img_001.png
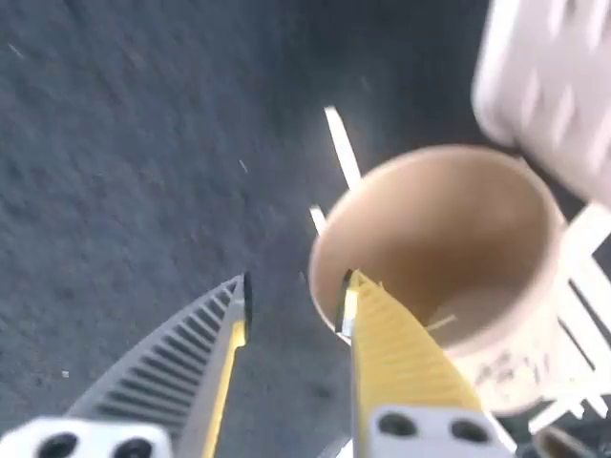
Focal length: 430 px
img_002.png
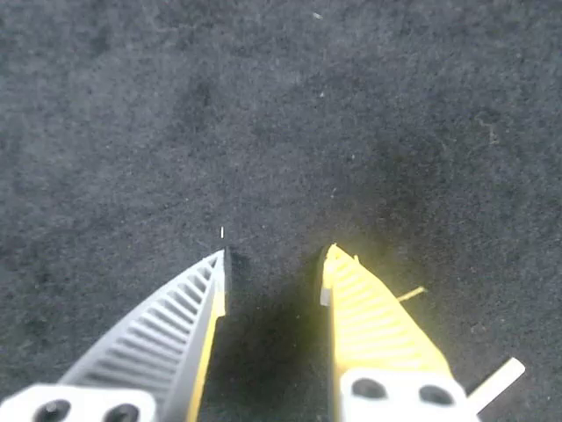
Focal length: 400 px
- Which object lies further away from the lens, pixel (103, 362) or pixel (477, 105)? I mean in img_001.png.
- pixel (103, 362)
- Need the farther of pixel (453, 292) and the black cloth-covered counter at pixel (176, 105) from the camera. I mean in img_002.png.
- pixel (453, 292)
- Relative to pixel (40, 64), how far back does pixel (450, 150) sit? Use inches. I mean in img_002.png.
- 0.9 inches
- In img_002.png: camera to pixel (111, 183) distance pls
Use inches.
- 4.5 inches
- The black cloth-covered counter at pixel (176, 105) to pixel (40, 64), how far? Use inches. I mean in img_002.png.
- 1.4 inches
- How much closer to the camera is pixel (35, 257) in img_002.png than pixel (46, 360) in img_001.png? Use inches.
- 3.5 inches
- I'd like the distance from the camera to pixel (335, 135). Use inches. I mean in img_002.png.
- 4.7 inches
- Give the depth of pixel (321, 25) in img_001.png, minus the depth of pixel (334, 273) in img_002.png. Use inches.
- 1.1 inches
